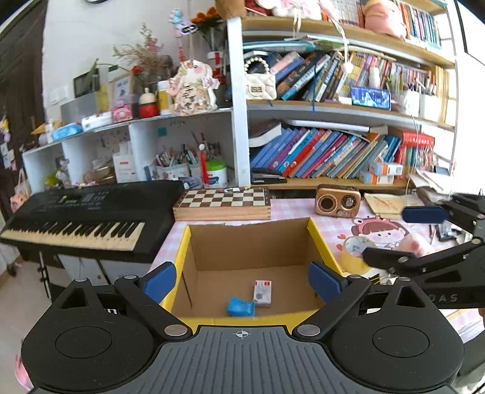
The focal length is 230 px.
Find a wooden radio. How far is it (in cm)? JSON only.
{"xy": [338, 201], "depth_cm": 61.6}
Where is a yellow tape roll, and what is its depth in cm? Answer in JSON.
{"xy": [356, 248], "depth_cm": 48.1}
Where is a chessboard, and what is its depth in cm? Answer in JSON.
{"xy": [224, 201], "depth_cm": 66.6}
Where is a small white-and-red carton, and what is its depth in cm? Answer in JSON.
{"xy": [262, 292], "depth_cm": 38.5}
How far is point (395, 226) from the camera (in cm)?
57.4
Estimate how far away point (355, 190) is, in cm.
59.7
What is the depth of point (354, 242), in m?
0.48
